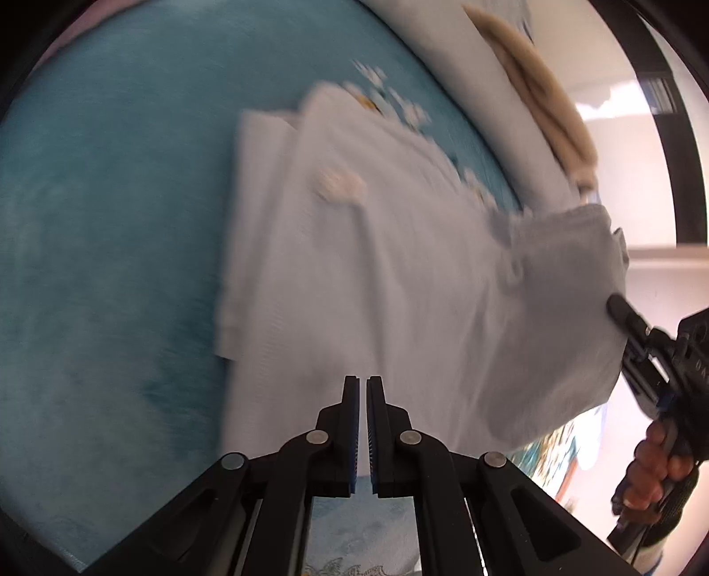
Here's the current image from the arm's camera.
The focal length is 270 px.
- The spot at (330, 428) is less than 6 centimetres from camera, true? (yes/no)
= No
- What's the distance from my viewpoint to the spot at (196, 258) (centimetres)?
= 10.6
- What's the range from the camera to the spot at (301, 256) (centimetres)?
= 13.3
